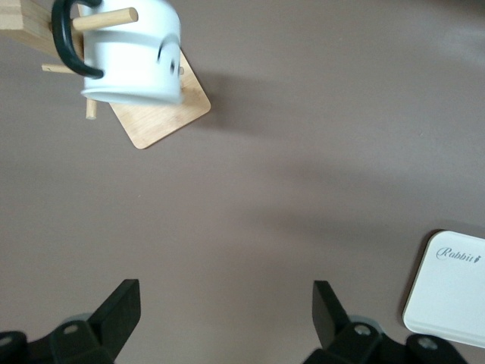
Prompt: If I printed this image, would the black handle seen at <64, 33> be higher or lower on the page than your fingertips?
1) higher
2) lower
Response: 1)

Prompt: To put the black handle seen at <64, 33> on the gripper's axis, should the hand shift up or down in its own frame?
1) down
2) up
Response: 2)

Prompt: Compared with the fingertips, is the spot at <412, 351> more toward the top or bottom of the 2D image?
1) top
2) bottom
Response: 2)

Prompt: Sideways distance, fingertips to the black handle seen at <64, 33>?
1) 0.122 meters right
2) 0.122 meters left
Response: 2)

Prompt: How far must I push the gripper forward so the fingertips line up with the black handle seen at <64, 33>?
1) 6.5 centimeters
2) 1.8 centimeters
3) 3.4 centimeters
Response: 1)

